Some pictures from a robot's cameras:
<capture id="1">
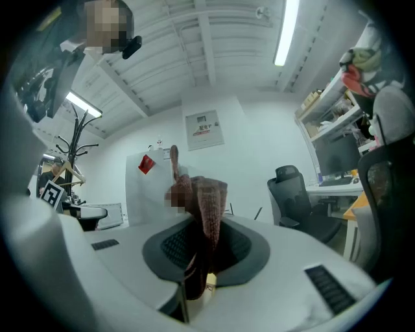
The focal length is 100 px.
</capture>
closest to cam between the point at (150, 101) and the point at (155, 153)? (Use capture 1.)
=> The point at (155, 153)
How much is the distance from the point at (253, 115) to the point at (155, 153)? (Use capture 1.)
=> 1.60 m
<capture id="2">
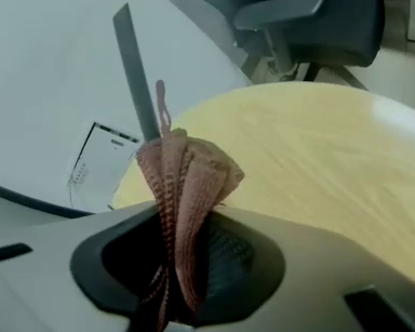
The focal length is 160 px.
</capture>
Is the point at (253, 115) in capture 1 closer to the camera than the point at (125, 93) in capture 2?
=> No
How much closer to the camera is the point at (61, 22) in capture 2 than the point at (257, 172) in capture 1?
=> 0.86 m
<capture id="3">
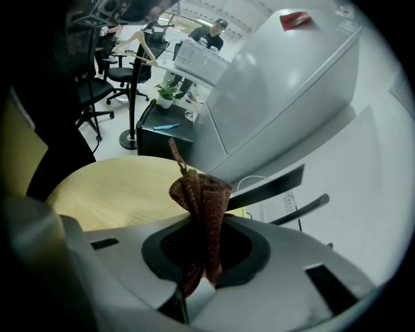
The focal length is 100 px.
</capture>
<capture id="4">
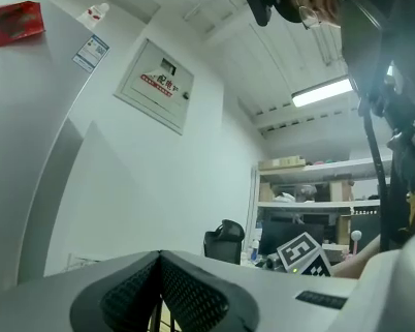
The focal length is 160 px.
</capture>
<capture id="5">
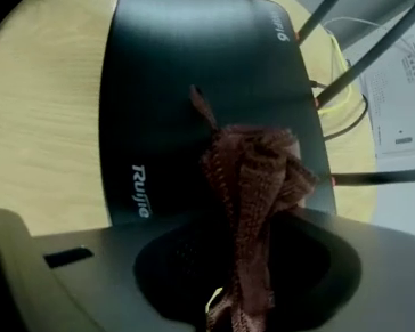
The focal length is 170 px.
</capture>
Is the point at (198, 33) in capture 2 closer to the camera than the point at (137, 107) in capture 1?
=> Yes
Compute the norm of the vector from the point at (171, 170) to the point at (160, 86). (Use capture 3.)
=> 0.69 m
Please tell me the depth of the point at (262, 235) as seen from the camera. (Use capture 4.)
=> 1.62 m
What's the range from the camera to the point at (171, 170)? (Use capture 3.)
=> 0.24 m
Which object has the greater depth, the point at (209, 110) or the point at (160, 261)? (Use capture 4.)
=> The point at (209, 110)
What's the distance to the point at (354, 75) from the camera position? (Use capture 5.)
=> 0.10 m
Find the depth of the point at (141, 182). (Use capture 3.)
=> 0.18 m
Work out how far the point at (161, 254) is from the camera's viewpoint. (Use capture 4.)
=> 0.09 m
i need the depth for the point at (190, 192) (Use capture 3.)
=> 0.09 m
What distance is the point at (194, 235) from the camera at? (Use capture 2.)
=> 0.10 m
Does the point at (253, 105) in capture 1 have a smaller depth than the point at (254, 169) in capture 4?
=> Yes
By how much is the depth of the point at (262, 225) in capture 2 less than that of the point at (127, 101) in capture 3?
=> 1.02 m
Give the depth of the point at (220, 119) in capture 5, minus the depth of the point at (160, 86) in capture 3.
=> -0.42 m
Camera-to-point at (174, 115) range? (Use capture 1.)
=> 1.69 m
